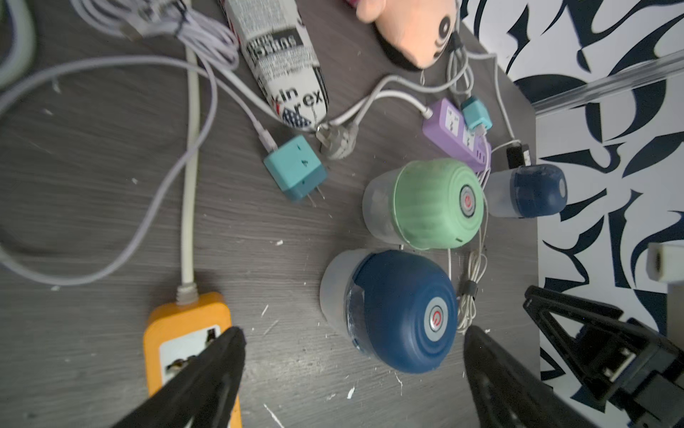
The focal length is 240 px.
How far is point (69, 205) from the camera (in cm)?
14.7
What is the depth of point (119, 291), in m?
0.158
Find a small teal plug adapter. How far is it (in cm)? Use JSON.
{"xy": [293, 164], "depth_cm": 21.3}
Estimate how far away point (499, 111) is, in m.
0.547
